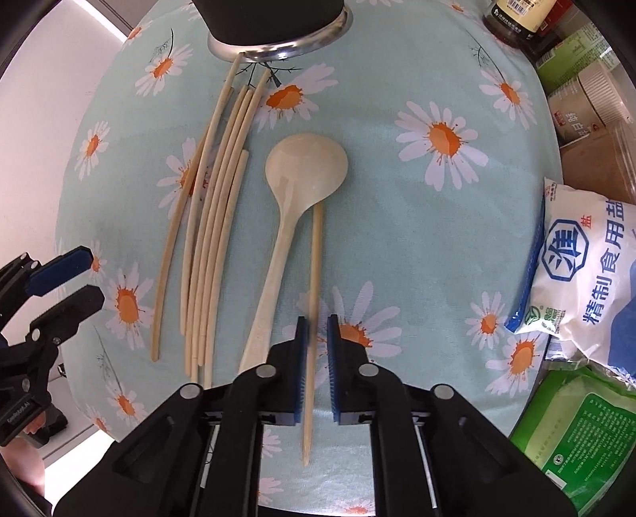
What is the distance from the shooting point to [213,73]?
0.130 m

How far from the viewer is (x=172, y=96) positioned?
132 mm

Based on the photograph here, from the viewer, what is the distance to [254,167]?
12.9 centimetres

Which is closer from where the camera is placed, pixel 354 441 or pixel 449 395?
pixel 449 395

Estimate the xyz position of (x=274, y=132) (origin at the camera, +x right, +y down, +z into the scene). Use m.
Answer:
(-0.025, -0.074, 0.128)

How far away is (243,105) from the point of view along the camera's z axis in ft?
0.411

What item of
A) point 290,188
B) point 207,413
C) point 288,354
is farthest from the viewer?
point 290,188

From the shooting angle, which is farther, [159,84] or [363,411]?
[159,84]

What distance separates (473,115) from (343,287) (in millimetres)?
145

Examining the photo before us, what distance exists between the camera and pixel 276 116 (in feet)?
0.416

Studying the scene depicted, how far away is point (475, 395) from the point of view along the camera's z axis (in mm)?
123

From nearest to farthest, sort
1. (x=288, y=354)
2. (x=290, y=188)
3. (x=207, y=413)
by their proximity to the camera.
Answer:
(x=207, y=413) → (x=288, y=354) → (x=290, y=188)

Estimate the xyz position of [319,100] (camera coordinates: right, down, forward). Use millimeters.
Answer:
(1, -96, 126)

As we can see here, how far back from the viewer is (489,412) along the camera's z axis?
0.122 metres

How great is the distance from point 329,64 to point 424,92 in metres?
0.065

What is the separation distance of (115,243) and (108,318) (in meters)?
0.062

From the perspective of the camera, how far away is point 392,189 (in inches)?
4.91

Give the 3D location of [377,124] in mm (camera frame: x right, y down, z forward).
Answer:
(35, -78, 124)

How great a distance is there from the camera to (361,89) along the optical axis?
0.407ft

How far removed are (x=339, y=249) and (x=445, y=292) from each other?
0.065 m

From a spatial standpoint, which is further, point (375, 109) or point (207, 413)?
point (375, 109)

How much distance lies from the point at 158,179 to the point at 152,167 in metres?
0.013

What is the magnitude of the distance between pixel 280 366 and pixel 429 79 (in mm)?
189
